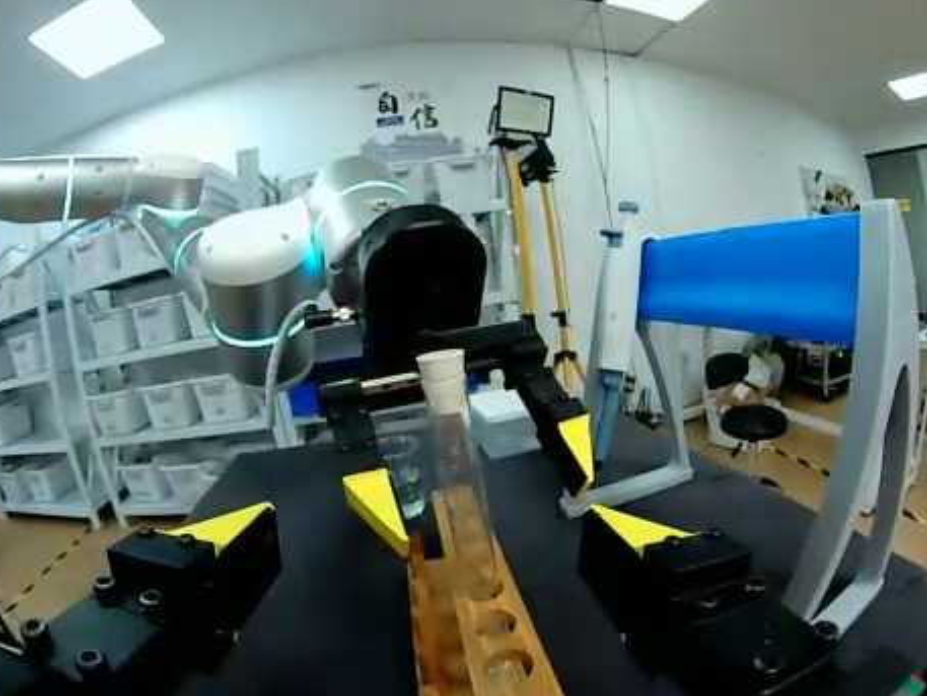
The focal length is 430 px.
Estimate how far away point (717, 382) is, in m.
1.532
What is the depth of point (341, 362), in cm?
237.4
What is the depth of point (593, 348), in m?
0.360
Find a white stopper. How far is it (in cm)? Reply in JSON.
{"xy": [445, 382], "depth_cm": 18.3}
